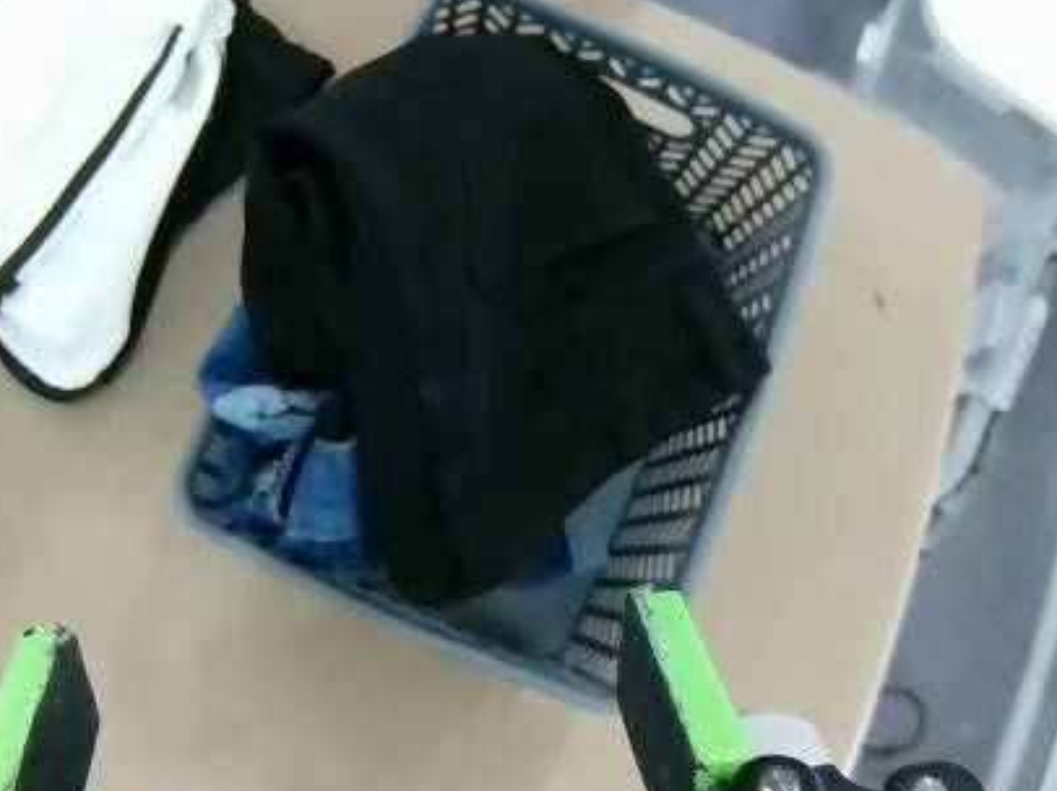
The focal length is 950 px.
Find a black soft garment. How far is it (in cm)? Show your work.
Pixel: (477, 258)
Endpoints: (349, 74), (595, 488)
Apparent size = √((595 - 349)² + (488 - 74)²) = 482 px
Actual size ≈ 20.0 cm
Distance = focal length · actual size / apparent size = 950 · 20.0 / 482 = 39.4 cm
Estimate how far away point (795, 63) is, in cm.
162.8
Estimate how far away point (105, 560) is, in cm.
49.9
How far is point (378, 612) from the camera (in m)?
0.383
